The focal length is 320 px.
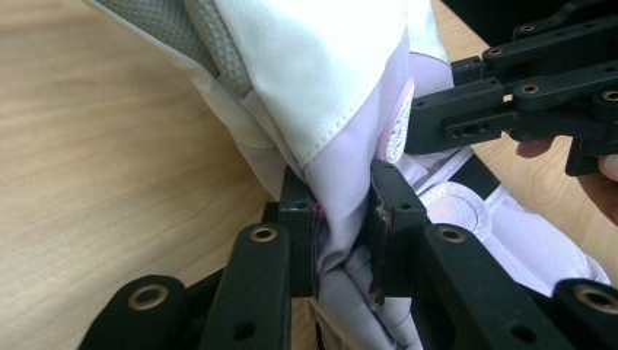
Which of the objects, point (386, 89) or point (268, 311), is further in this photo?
point (386, 89)

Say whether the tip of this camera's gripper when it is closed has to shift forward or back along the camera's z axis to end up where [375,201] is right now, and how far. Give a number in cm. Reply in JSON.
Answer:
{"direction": "back", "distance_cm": 2.7}

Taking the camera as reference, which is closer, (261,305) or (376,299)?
(261,305)

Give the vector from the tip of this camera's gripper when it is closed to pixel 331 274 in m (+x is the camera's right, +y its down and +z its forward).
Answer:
(-0.003, 0.022, -0.019)

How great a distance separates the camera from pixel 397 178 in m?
0.089

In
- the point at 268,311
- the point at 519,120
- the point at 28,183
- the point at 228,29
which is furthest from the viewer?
the point at 28,183

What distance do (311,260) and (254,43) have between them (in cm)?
5.4

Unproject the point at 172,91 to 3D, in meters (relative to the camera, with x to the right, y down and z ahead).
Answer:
(-0.080, -0.050, 0.186)

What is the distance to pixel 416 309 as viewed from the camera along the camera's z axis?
0.076m

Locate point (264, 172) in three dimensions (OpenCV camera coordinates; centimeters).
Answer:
(-1.5, -0.1, 11.0)

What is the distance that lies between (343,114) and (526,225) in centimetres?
8.3

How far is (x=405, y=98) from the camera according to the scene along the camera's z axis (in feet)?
0.320

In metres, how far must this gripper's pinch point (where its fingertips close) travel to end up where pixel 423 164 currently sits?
0.037

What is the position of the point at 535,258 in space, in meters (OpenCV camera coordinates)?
(0.073, 0.027, 0.101)

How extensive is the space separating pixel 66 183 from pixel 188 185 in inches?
2.04

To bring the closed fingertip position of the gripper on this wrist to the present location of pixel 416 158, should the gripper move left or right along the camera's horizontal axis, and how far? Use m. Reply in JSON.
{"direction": "right", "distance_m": 0.032}

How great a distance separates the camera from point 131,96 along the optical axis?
17.4 cm

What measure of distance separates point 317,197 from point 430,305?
37 mm

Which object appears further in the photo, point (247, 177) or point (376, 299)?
point (247, 177)

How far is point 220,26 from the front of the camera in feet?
0.235

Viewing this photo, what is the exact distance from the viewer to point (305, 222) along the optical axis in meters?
0.078

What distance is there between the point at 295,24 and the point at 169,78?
0.486 ft

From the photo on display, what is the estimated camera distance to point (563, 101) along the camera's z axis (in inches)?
4.20

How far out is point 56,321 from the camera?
0.116m

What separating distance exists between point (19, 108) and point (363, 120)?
16.7 cm

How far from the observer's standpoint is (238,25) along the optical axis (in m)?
0.069

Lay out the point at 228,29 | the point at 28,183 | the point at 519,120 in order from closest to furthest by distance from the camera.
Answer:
the point at 228,29 < the point at 519,120 < the point at 28,183
